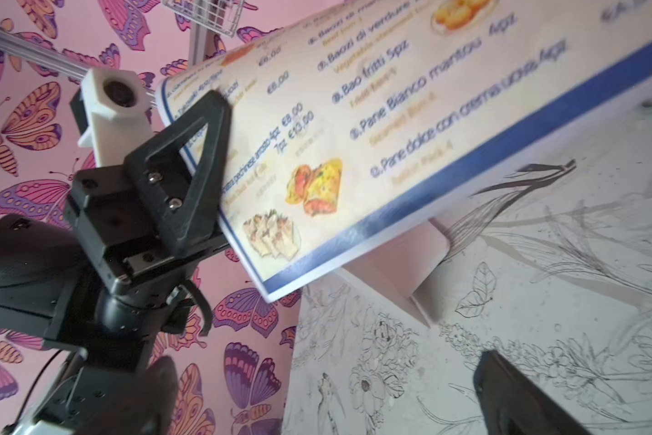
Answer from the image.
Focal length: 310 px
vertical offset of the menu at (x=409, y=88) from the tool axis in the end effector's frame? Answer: Up: 0.068 m
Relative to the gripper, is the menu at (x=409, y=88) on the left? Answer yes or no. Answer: No
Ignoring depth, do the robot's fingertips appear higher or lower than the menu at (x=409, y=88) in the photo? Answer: Lower
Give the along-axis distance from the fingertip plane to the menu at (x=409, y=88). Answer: Approximately 0.076 m
